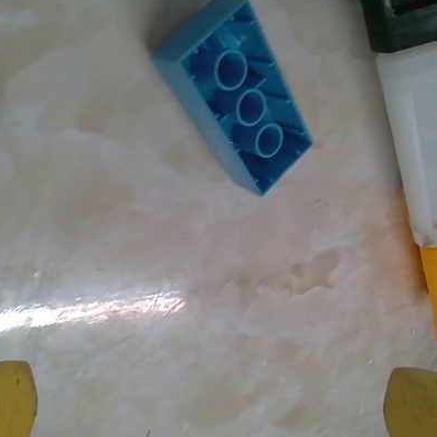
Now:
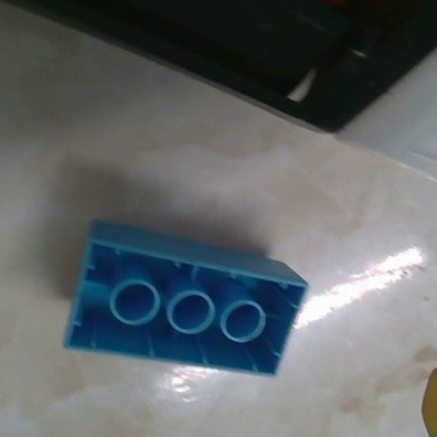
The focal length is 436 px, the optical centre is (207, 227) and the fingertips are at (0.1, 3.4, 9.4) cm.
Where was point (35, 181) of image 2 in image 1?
out of view
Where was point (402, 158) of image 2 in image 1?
[394, 95]
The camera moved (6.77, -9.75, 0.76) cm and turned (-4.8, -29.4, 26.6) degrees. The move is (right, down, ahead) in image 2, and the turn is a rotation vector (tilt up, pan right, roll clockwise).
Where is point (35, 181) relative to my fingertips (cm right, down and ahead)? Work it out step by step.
Match in image 1: out of view, so can't triangulate
Depth by eye ~ 12.4 cm
Right of the camera = (x - centre x) * depth / focal length = (35 - 207) * 12.4 / 436 = -4.9 cm
Down from the camera = (y - centre y) * depth / focal length = (181 - 227) * 12.4 / 436 = -1.3 cm
From the fingertips = (right, down, depth) - fingertips = (-4.9, -1.3, 12.4) - (0.1, 3.4, 9.4) = (-5.0, -4.7, 3.0) cm
If I closed now, would that point be between the fingertips? no
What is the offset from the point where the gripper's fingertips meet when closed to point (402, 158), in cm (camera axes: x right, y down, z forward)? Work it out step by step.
Match in image 1: (394, 95)
Lens distortion: small
With the camera's turn undone = (394, 95) rotated by (4.8, 29.4, -26.6) degrees = (629, -187)
Disparity in y = -187 - 158 = -345 px
Pixels from centre = -187 - 227 = -414 px
Depth = (focal length * move down - pixels from centre * move ahead) / disparity = (436 * (-9.75) - (-414) * 0.76) / (-345) = (-4251 - (-314.64)) / (-345) = -3936.36 / (-345) = 11.4 cm
Right of the camera = (x - centre x) * depth / focal length = (402 - 207) * 11.4 / 436 = 5.1 cm
Down from the camera = (y - centre y) * depth / focal length = (158 - 227) * 11.4 / 436 = -1.8 cm
From the fingertips = (right, down, depth) - fingertips = (5.1, -1.8, 11.4) - (0.1, 3.4, 9.4) = (5.0, -5.2, 2.0) cm
If I closed now, would that point be between the fingertips? no
